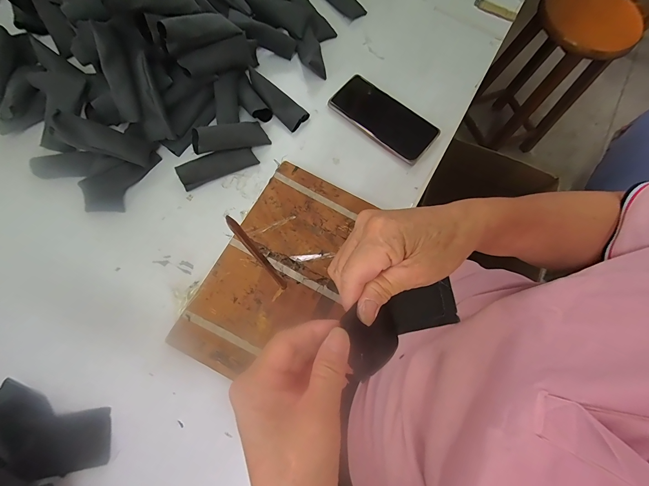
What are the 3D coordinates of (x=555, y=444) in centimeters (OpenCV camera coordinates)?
(14.2, 12.4, 18.5)

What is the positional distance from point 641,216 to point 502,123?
1.265 meters

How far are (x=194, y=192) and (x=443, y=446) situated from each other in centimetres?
40.1

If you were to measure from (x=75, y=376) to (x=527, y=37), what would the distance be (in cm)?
132.6

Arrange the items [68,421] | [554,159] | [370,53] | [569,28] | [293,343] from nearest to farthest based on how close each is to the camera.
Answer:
[293,343]
[68,421]
[370,53]
[569,28]
[554,159]

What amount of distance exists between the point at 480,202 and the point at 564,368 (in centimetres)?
12.5

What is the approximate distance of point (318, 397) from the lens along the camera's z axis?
16.1 centimetres

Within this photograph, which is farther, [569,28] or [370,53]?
[569,28]

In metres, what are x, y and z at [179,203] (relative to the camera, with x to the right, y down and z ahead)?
(-0.198, -0.054, 0.410)

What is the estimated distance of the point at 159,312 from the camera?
36.1 centimetres

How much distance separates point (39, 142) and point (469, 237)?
0.546 meters

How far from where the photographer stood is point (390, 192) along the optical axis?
1.412ft

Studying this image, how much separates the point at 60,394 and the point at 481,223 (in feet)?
1.514

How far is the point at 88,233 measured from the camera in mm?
393

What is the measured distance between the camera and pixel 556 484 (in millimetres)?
176

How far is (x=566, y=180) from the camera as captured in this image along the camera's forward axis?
1.390m

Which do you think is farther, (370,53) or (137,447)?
(370,53)

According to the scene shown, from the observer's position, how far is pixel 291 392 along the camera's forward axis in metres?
0.165

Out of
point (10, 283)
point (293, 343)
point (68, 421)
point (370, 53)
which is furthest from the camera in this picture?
point (370, 53)

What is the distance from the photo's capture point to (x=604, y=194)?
283mm

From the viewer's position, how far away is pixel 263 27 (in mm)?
455

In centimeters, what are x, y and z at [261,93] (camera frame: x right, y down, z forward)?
(-9.1, -21.9, 43.9)

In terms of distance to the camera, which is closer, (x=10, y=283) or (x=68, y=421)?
(x=68, y=421)
